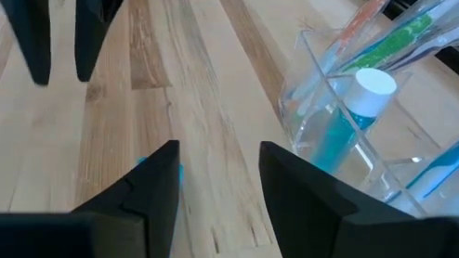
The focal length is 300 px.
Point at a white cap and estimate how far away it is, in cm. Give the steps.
Position in the image: (373, 86)
Opposite edges: (359, 115), (381, 70)
Size in the image = √((381 - 359)² + (115 - 70)²) = 50 px
Physical size ≈ 2.9 cm
Depth = focal length × physical size / size in the image = 300 × 2.9 / 50 = 17.4 cm
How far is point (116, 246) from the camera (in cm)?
4.3
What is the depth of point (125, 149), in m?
0.25
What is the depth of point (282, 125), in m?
0.27
